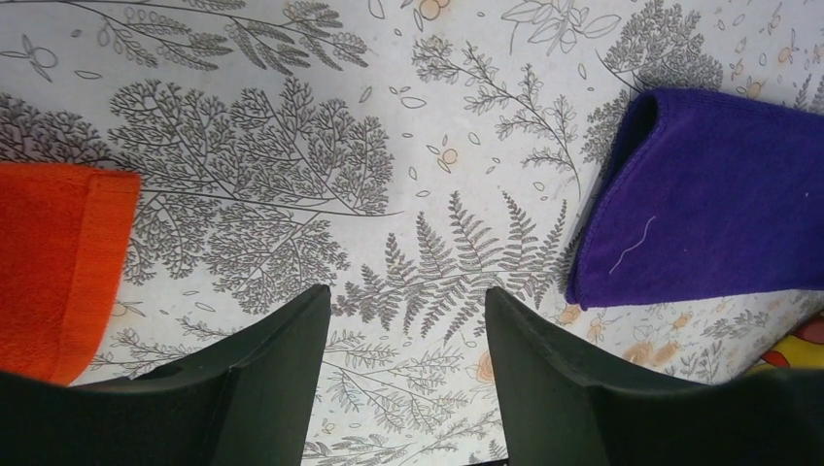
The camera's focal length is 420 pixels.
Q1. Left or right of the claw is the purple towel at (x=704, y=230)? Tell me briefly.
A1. From what I can see, right.

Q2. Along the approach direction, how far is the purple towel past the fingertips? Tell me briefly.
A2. Approx. 11.0 centimetres.

